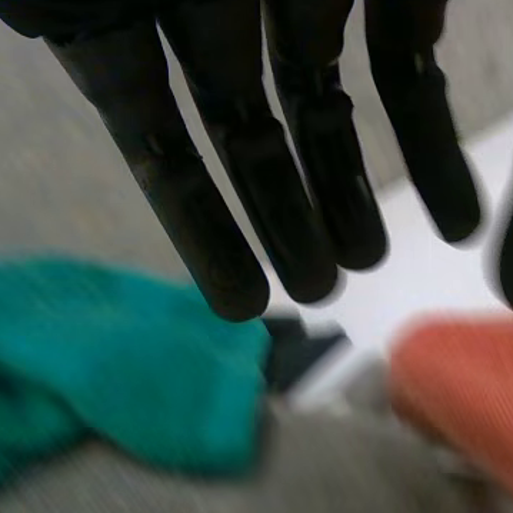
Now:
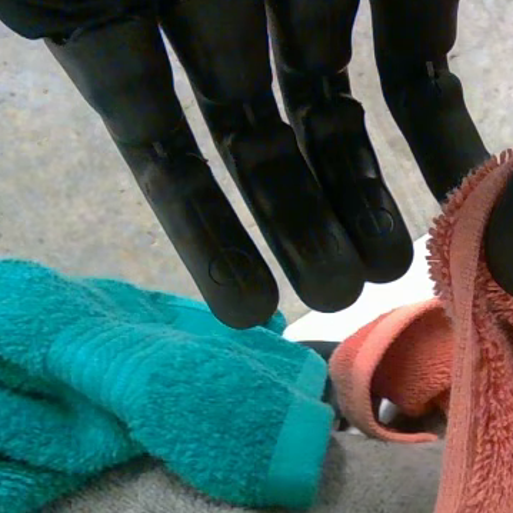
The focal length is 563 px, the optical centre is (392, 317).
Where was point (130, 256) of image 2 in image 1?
[75, 210]
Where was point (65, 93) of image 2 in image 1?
out of view
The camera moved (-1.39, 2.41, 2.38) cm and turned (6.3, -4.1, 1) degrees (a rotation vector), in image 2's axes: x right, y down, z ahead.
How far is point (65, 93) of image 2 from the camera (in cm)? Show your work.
In image 1: out of view, so can't triangulate
Estimated depth ≈ 53.1 cm
